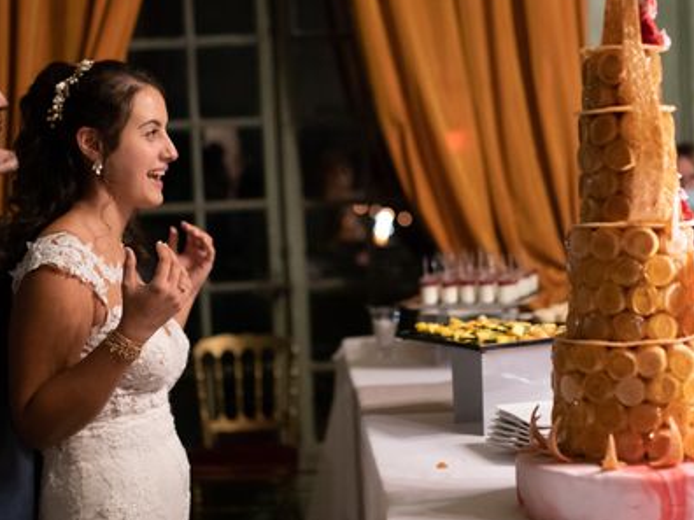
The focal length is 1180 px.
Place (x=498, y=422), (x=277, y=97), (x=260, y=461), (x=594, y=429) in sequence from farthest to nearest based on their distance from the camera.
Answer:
(x=277, y=97) → (x=260, y=461) → (x=498, y=422) → (x=594, y=429)

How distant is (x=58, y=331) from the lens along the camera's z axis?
196 centimetres

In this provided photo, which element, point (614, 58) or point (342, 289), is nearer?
point (614, 58)

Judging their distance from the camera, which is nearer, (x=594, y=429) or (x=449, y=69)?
(x=594, y=429)

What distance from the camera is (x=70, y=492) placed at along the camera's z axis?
6.69 ft

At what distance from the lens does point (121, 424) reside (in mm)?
2096

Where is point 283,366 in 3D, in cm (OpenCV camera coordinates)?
(-26, 44, 477)

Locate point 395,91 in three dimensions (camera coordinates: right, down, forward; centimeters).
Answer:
(19, -67, 474)

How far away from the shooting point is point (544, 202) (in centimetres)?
473

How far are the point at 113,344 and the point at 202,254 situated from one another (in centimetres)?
40

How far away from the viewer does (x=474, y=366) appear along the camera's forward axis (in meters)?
2.55

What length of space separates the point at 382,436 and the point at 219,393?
7.73 ft

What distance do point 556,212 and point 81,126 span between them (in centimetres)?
291

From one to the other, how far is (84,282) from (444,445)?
0.85 metres

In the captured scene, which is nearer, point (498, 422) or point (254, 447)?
point (498, 422)

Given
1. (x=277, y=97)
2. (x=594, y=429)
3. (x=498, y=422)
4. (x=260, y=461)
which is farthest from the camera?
(x=277, y=97)

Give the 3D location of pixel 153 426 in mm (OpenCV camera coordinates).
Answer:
(-356, 306, 2147)

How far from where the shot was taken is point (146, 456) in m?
2.11

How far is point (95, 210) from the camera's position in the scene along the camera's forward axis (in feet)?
7.13

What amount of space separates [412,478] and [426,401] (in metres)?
0.79

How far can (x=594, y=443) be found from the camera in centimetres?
180

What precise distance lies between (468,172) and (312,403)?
122 cm

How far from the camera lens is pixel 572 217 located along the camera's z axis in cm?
475
